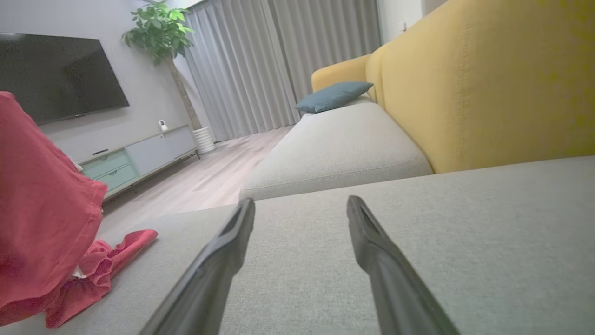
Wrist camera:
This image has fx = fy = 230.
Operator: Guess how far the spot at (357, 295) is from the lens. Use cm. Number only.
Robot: 20.8
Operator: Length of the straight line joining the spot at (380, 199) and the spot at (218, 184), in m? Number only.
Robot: 1.767
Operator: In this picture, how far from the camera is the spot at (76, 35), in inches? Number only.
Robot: 86.8
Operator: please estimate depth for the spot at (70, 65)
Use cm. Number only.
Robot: 206.7
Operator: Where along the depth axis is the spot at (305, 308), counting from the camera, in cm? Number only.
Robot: 21.1
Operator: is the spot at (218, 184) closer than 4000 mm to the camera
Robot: yes
